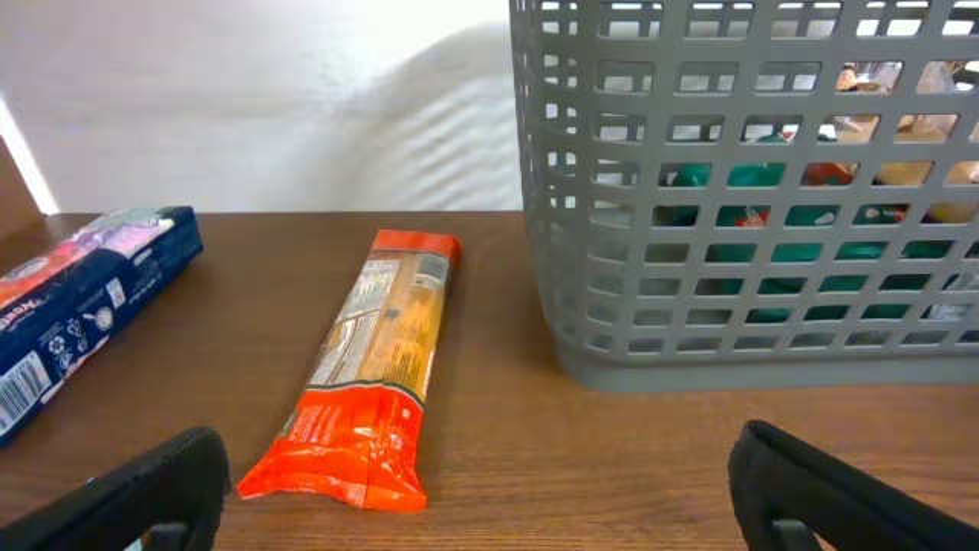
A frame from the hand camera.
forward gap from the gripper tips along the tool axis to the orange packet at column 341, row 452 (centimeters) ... 12.5
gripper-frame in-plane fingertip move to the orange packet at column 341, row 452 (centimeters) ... left by 7.8; down by 12.7
